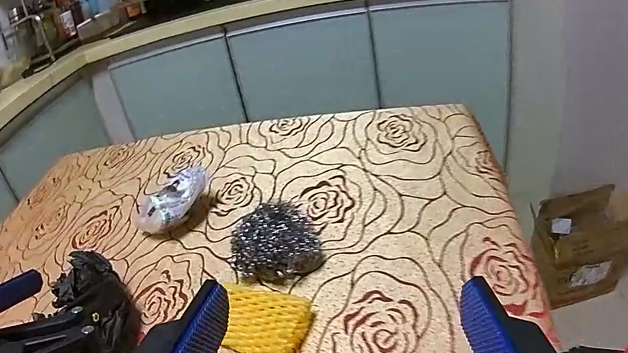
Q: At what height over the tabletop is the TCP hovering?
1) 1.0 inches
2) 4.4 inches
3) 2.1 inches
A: 2
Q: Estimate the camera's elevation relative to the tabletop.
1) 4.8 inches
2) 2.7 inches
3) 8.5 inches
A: 3
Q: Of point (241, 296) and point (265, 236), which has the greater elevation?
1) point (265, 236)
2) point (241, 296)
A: 1
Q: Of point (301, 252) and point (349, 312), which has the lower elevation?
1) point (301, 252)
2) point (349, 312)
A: 2
